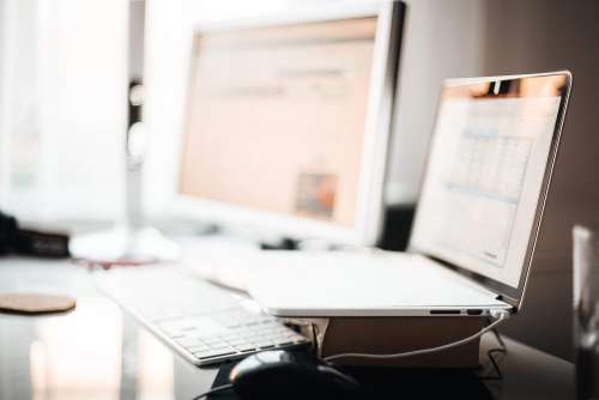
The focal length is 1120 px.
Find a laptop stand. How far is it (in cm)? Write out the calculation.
Pixel: (395, 340)
Opposite edges: (304, 333), (479, 343)
Size in pixels = √((479 − 304)² + (343 − 333)²) = 175 px
Physical size ≈ 16.0 cm
Depth = focal length × physical size ÷ size in pixels = 1120 × 16.0 ÷ 175 = 102.4 cm
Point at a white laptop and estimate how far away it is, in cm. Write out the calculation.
Pixel: (447, 216)
Opposite edges: (286, 316), (569, 91)
Size in pixels = √((569 − 286)² + (316 − 91)²) = 362 px
Physical size ≈ 35.3 cm
Depth = focal length × physical size ÷ size in pixels = 1120 × 35.3 ÷ 362 = 109.2 cm
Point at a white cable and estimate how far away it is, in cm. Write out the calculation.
Pixel: (425, 351)
Opposite edges: (327, 361), (507, 317)
Size in pixels = √((507 − 327)² + (361 − 317)²) = 185 px
Physical size ≈ 16.7 cm
Depth = focal length × physical size ÷ size in pixels = 1120 × 16.7 ÷ 185 = 101.1 cm
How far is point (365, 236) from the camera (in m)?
1.246
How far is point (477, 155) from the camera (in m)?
1.131
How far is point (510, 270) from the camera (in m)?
1.028
